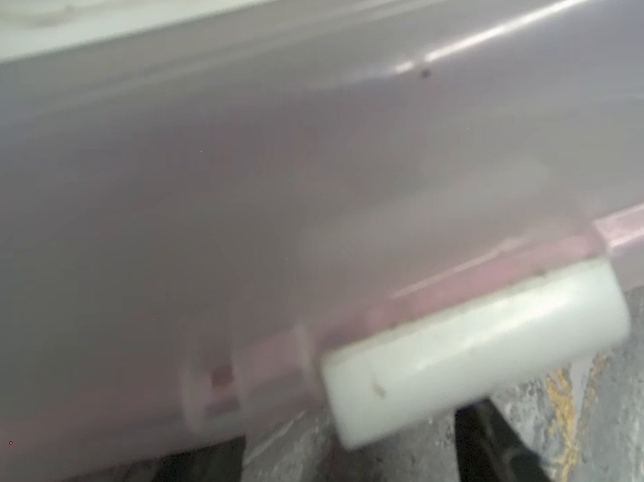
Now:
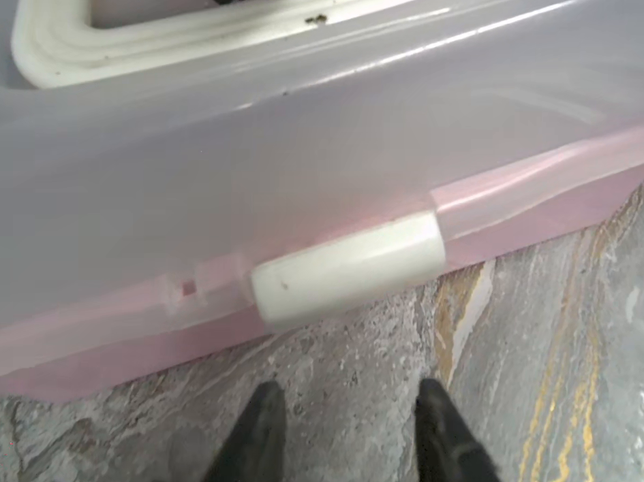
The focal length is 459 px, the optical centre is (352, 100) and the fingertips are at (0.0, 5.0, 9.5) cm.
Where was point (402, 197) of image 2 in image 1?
[549, 230]
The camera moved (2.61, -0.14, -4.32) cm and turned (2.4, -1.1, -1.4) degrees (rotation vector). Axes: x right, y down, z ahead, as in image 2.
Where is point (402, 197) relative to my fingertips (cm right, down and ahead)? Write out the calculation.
In image 1: (549, 230)
Lens distortion: small
Corrected for the turn = (549, 230) rotated by (-2.4, 1.1, 1.4) degrees = (559, 257)
Parallax in x = 559 - 402 = 157 px
Pixels from centre = 559 - 352 = 207 px
Depth = (focal length × move right - pixels from centre × move ahead) / parallax = (459 × 2.61 - 207 × (-4.32)) / 157 = (1197.99 - (-894.24)) / 157 = 2092.23 / 157 = 13.3 cm
Right of the camera ≈ 1.4 cm
Down from the camera ≈ 2.6 cm
From the fingertips = (right, down, depth) - fingertips = (1.4, 2.6, 13.3) - (0.0, 5.0, 9.5) = (1.4, -2.4, 3.8) cm
Would closing now pinch that exact spot? no
